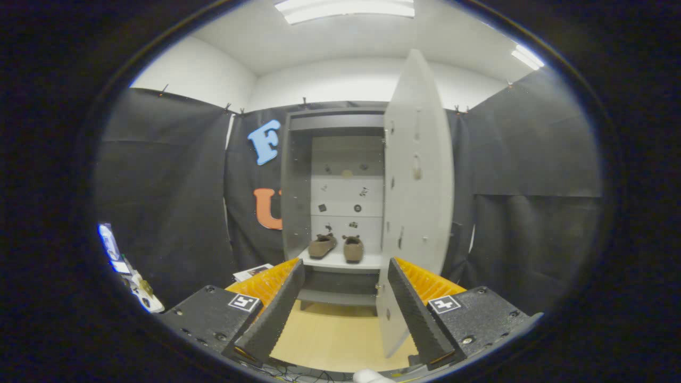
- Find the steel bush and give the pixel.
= no steel bush visible
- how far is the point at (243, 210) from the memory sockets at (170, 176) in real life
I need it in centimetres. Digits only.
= memory sockets not visible
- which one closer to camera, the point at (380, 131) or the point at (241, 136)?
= point at (380, 131)
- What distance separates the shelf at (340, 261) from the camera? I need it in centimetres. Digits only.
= 60.5
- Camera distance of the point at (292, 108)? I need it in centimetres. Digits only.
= 106.9
